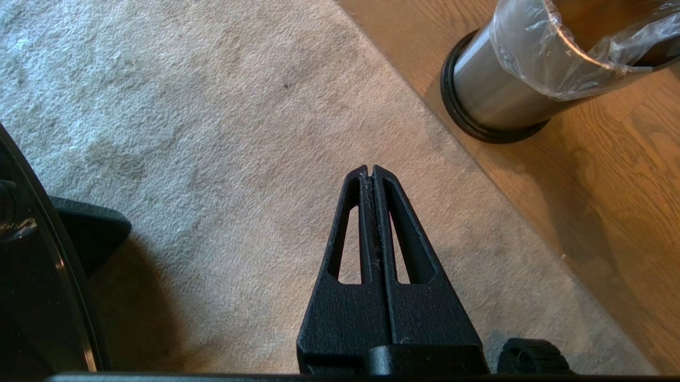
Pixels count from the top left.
1. So how far away from us is the carpet located at column 212, row 132 in this picture, in cm?
around 66.6 cm
2. what is distance between the carpet located at column 212, row 132 and the point at column 394, row 22
Measure in cm.
around 42.1 cm
3. How far away does the point at column 474, row 175 sit from the point where this was shot, in cm?
around 67.4 cm
4. What's the camera depth reading for the point at column 495, row 116, in cm?
around 60.6 cm
5. Distance of the point at column 58, row 189 from the lens, in cm?
around 65.1 cm
6. Quick one: depth of the point at column 394, row 22, in cm?
around 69.3 cm
